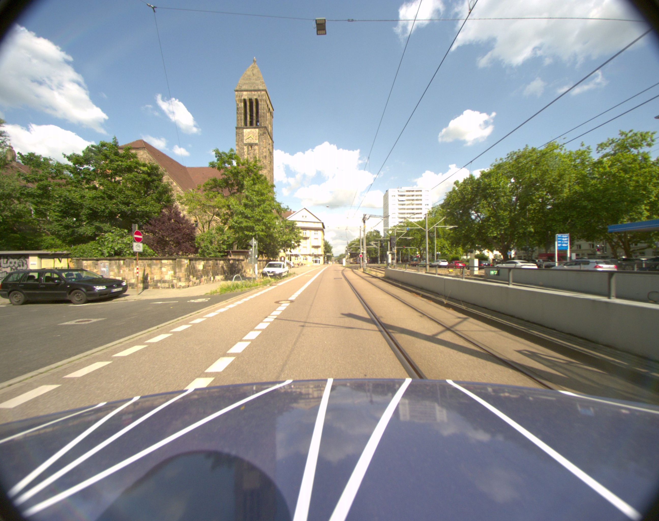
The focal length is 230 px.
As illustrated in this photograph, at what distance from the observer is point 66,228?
664 inches

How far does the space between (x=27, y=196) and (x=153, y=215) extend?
8395 millimetres

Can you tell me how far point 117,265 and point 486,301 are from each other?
709 inches

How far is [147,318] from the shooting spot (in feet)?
24.3

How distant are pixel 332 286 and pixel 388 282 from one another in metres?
3.79

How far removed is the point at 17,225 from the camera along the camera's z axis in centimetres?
2111

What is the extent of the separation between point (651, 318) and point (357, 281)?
13.3 meters

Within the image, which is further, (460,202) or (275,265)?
(460,202)

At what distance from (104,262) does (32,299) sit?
13.7 feet

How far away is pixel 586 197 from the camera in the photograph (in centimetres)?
3712

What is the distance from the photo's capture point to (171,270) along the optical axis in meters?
13.3

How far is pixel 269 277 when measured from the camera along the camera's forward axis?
18.6 m

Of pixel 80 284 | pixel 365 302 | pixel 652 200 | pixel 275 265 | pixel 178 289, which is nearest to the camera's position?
pixel 365 302

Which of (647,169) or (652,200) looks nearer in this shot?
(647,169)

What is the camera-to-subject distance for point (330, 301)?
30.8 ft

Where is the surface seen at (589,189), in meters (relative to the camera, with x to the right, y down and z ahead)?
(39.87, -11.29, 35.59)

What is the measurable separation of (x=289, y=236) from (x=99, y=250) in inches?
576

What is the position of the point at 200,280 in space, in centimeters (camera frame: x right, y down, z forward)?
(-847, 113, 1511)

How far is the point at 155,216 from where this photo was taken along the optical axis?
18661 mm

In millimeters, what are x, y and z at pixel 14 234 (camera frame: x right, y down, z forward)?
(-29272, -2587, 21396)

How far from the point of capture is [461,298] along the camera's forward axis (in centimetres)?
745

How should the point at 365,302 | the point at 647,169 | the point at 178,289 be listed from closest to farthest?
1. the point at 365,302
2. the point at 178,289
3. the point at 647,169

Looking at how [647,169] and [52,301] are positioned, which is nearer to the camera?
[52,301]
